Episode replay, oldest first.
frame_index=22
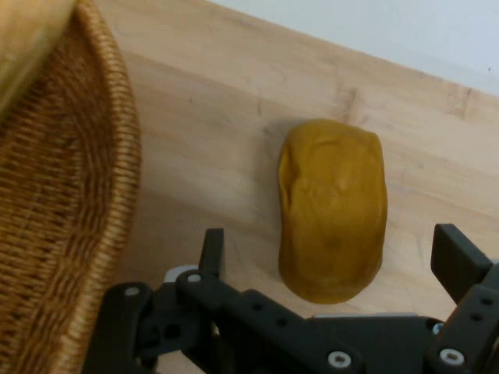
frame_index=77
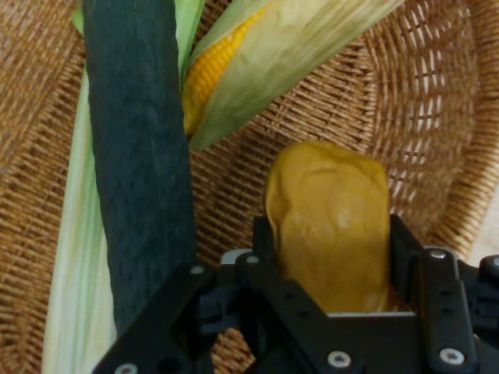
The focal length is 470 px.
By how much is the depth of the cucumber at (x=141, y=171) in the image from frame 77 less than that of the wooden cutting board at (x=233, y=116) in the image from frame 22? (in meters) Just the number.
0.087
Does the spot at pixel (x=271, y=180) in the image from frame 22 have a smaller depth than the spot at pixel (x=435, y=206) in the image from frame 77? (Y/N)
N
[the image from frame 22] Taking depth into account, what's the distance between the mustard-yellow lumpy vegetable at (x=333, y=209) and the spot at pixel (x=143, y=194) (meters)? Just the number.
0.109
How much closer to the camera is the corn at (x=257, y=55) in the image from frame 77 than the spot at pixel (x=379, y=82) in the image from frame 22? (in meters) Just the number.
0.067
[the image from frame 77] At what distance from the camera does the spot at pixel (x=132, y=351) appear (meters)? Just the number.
0.104
